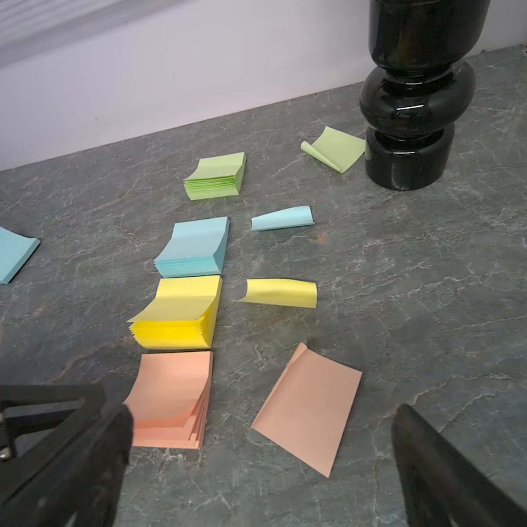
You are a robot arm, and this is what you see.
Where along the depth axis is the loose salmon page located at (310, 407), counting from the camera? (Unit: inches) 9.6 inches.
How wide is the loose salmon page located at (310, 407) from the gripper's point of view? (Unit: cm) 6.4 centimeters.
